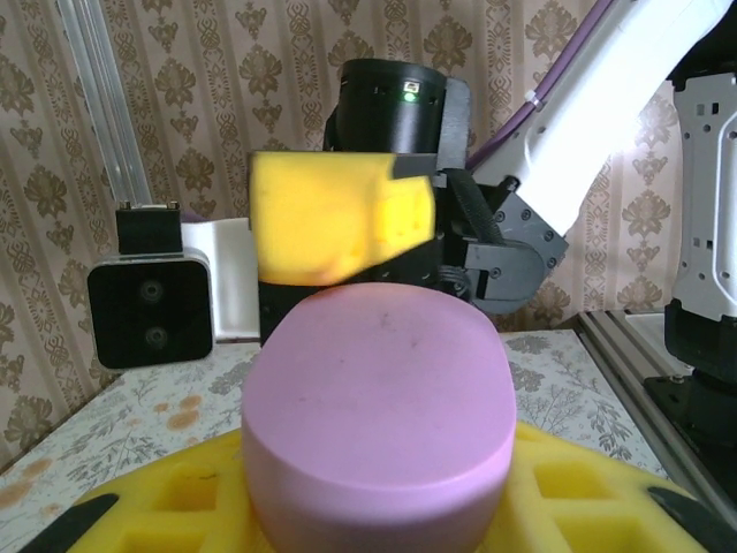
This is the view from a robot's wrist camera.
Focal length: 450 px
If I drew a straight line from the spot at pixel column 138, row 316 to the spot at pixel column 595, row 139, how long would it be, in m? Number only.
0.26
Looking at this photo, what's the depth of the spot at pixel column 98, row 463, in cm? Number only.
51
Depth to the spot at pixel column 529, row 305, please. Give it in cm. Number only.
74
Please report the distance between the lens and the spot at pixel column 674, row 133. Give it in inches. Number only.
25
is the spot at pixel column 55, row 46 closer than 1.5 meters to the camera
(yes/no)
yes
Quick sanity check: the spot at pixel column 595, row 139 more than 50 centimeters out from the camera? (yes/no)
no
